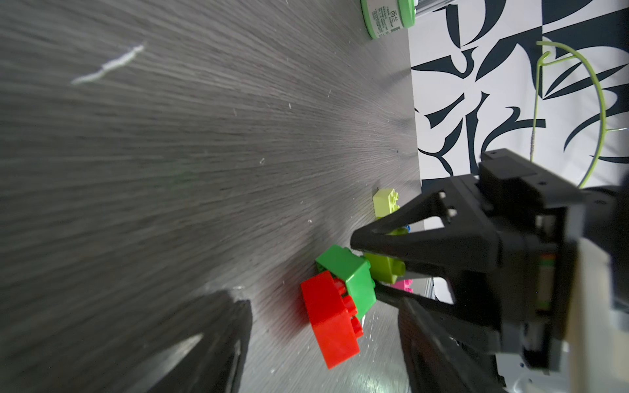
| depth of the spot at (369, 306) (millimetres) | 138 |
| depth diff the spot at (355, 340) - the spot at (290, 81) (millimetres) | -23 |
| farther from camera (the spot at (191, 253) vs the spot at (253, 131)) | spot at (253, 131) |
